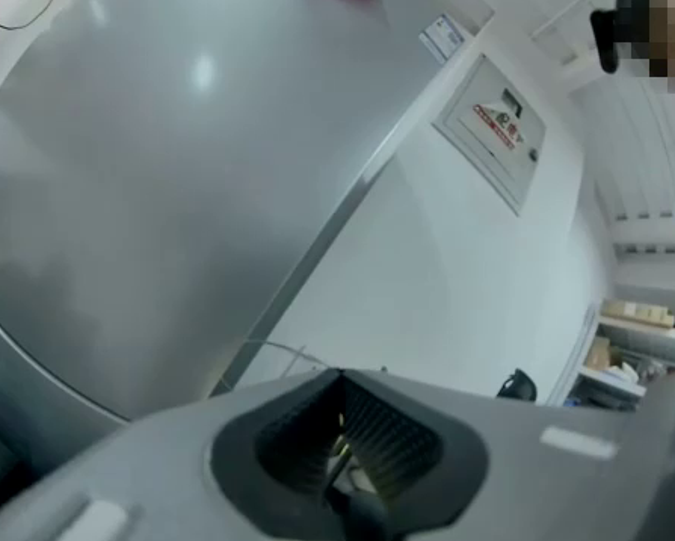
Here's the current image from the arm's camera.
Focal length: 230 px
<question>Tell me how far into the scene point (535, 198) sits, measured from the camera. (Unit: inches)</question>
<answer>About 27.1 in</answer>
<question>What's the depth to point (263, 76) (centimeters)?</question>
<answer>About 18.5 cm</answer>
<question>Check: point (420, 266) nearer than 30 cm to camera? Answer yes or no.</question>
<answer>No</answer>
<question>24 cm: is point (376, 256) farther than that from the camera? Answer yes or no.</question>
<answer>Yes</answer>
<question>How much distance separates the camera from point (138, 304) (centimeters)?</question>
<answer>About 18.8 cm</answer>
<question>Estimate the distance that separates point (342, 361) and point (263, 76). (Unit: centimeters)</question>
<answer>About 61.3 cm</answer>
